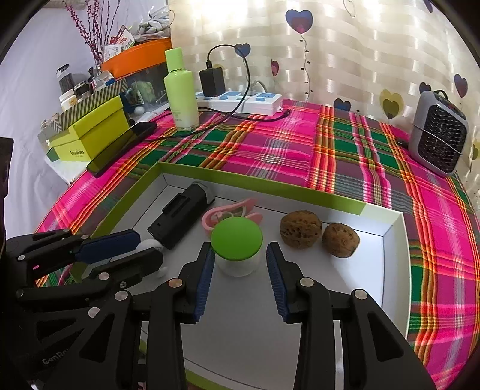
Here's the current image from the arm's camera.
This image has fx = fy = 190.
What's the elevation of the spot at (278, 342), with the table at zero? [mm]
Its height is 0 millimeters.
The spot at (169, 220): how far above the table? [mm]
Its height is 19 millimeters.
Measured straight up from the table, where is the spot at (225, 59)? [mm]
It's 104 millimeters up.
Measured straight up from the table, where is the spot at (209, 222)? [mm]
It's 15 millimeters up.
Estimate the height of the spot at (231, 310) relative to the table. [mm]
It's 0 millimeters up.
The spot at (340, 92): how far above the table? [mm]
It's 36 millimeters up.
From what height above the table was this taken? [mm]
The camera is at 131 millimeters.
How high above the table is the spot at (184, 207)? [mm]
Its height is 19 millimeters.
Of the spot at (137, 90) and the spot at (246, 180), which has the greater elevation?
The spot at (137, 90) is higher.
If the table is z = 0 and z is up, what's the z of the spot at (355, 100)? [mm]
Its height is 25 millimeters.
